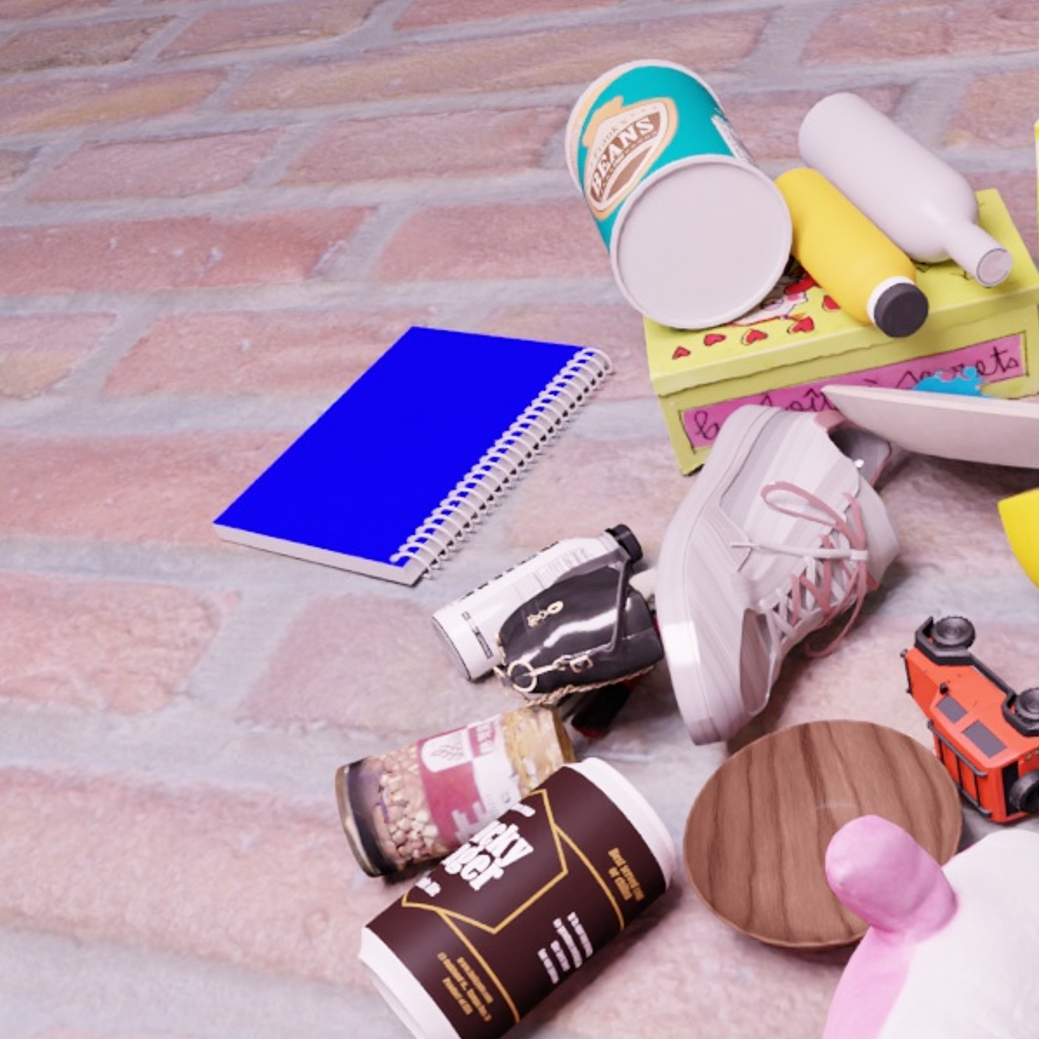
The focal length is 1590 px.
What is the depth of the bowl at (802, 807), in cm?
68.4
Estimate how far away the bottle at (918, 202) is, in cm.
89.2
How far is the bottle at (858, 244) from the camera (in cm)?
86.9
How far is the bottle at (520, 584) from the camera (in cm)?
84.5
